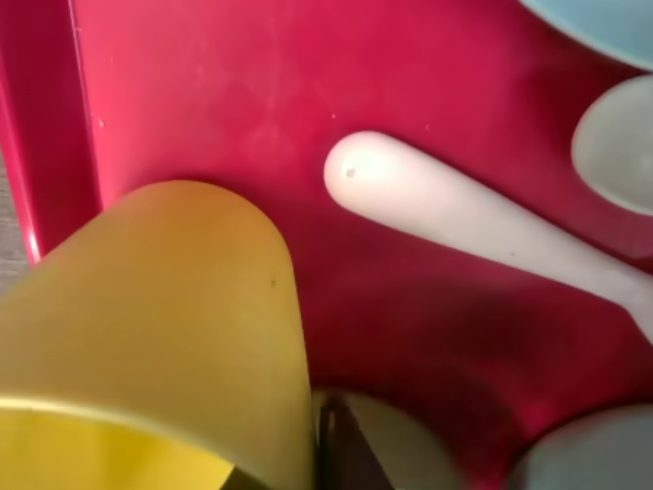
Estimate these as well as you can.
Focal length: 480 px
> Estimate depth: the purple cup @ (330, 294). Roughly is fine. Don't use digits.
not in view
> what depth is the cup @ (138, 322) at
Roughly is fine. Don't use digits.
sixty-three millimetres
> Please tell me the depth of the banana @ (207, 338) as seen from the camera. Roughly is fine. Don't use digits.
no banana visible
